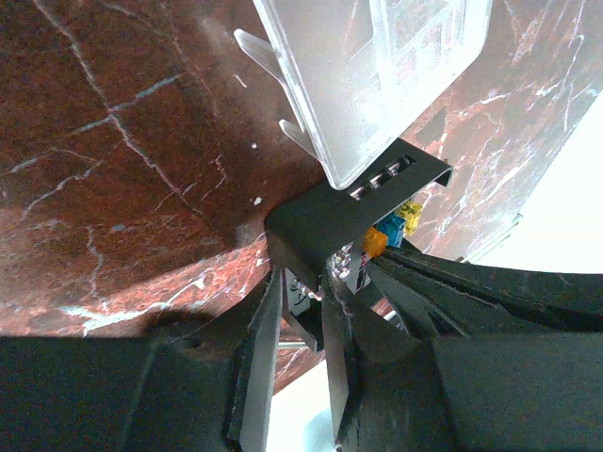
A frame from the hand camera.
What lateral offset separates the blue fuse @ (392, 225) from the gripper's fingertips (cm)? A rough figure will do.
right 5 cm
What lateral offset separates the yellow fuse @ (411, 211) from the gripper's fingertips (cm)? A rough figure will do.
right 6 cm
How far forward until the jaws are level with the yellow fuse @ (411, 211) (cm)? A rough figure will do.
4 cm
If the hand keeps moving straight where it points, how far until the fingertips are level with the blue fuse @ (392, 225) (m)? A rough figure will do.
0.03 m
